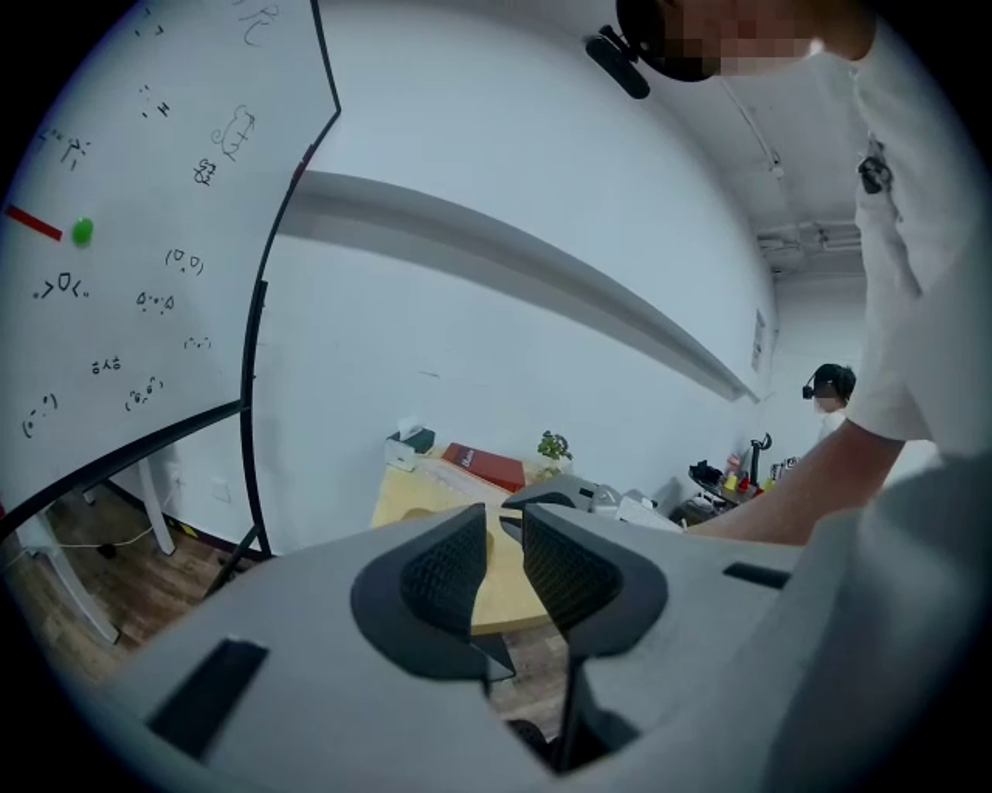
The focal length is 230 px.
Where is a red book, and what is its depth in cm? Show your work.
Position in the image: (504, 471)
Edges: (448, 447), (522, 479)
Span in the image = sqrt((522 - 448)^2 + (479 - 447)^2) = 81 px
Real span ≈ 24.5 cm
Distance from the camera = focal length * real span / span in the image = 230 * 24.5 / 81 = 69.6 cm
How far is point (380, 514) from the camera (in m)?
0.390
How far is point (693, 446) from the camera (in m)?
1.467
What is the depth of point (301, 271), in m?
0.548
